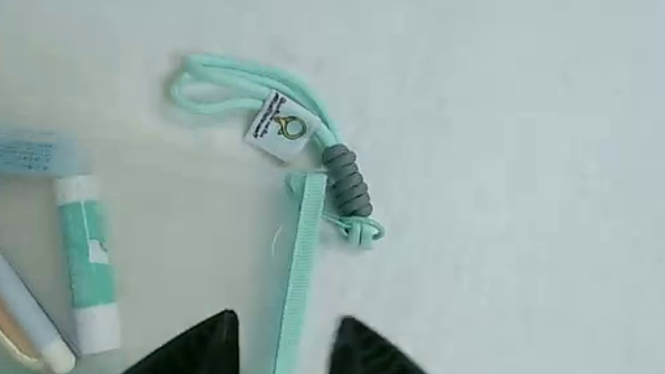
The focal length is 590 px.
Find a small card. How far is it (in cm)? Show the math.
Position in the image: (284, 125)
Endpoints: (268, 152), (298, 104)
Apparent size = √((298 - 268)² + (152 - 104)²) = 57 px
True size ≈ 3.0 cm
Distance = focal length · true size / apparent size = 590 · 3.0 / 57 = 31.1 cm
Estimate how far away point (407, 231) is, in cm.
33.6
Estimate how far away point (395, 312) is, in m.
0.335
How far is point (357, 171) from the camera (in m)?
0.320
